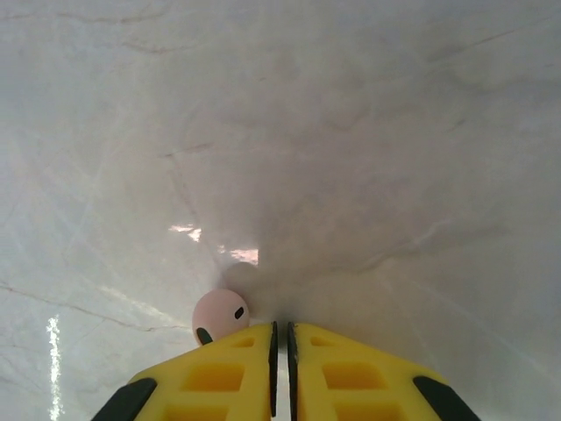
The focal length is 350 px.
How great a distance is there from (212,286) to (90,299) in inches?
1.89

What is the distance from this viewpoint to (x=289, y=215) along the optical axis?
80 mm

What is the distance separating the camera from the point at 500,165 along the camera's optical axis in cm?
6.4

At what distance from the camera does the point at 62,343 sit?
126 millimetres

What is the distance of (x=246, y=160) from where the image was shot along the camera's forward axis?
79mm

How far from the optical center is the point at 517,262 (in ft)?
0.225

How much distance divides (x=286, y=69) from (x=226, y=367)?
6.2 cm

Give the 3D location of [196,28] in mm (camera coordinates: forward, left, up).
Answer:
(72, 17, 39)

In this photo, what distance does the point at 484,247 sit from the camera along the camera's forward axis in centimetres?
7.0

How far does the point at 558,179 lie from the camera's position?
6.2 cm

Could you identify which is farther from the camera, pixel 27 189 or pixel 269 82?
pixel 27 189

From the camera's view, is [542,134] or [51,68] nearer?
[542,134]

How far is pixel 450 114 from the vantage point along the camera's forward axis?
0.208 feet

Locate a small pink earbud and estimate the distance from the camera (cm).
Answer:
[220, 314], 8.9 cm

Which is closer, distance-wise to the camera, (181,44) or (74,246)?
(181,44)

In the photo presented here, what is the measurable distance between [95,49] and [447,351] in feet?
0.359

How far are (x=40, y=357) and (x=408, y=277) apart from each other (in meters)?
0.141

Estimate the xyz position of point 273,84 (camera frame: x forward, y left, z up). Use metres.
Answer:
(0.071, 0.001, 0.026)
